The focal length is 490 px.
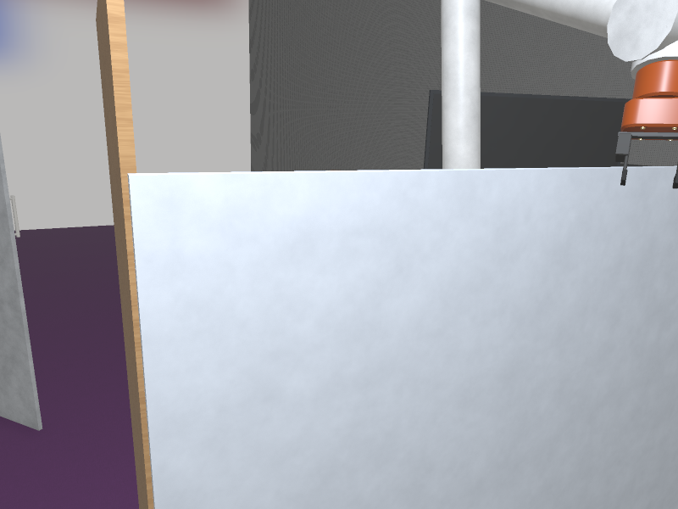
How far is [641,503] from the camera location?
1183 millimetres

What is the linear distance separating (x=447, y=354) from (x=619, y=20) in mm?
528

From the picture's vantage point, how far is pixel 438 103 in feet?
4.06

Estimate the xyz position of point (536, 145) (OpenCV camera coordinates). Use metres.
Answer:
(0.527, -0.291, 1.306)

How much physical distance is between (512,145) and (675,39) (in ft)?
2.27

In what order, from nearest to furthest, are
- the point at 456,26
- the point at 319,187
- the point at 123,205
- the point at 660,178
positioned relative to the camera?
the point at 319,187 < the point at 123,205 < the point at 660,178 < the point at 456,26

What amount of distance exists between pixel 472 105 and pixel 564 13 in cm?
27.7

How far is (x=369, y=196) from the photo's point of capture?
0.63m

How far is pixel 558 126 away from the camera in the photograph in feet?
4.27

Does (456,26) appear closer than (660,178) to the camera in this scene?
No

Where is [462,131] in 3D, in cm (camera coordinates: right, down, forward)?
(26.0, -25.8, 102.8)

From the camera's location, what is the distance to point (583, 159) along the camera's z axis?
1.34 meters

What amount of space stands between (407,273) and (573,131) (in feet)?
2.93

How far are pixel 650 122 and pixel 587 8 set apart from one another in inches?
8.75

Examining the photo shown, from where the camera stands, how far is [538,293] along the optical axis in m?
0.83

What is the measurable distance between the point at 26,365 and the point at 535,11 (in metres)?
1.86

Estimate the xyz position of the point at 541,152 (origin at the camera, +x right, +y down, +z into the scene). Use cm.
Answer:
(54.4, -27.5, 131.3)

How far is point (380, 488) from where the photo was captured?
0.77 m

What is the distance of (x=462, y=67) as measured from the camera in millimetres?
1018

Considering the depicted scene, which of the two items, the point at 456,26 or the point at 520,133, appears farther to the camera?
the point at 520,133

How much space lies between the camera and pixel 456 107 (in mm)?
1028

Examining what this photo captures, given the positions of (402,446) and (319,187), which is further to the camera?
(402,446)

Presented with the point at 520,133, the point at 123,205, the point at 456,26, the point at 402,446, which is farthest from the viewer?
the point at 520,133
